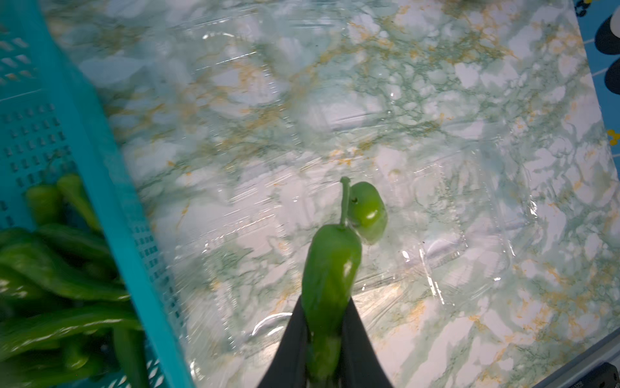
does the teal basket at [98, 175] sit closer to the lens than point [83, 352] does
True or false?
Answer: true
How much extra distance from the camera does point [392, 187] have compared with point [202, 312]?
Answer: about 66 millimeters
In three-dimensional space, how far apart are point [207, 79] and the teal basket at [98, 175]?
Answer: about 163 millimeters
If I drew a straight line from point [447, 374] to point [83, 352], how long would it be?
Answer: about 418 millimeters
Say which is more distant from the camera: point [515, 66] or point [447, 374].
Answer: point [515, 66]
